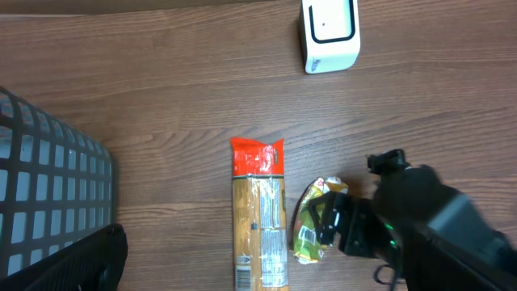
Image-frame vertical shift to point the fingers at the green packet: down
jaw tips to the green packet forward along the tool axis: 20.2 cm
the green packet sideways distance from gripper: right by 7.0 cm
